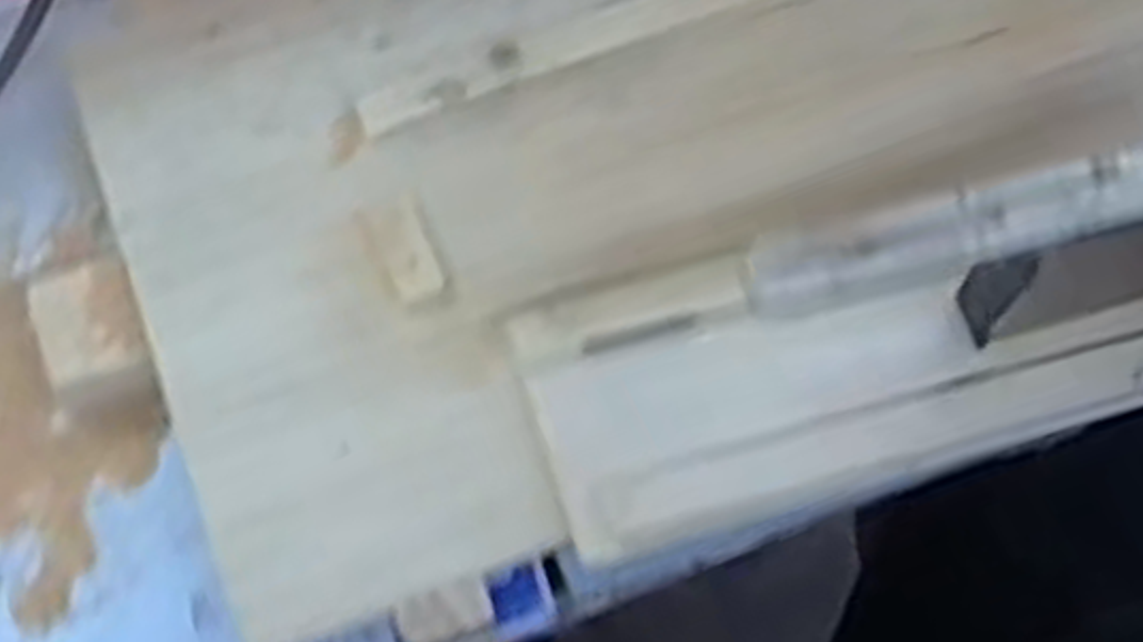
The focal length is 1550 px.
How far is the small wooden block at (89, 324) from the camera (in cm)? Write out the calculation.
Opposite edges: (69, 266), (110, 407)
Real size ~ 4.6 cm
Size in pixels = sqrt((110 - 69)**2 + (407 - 266)**2) = 147 px
Depth = focal length * real size / size in pixels = 1550 * 4.6 / 147 = 48.5 cm
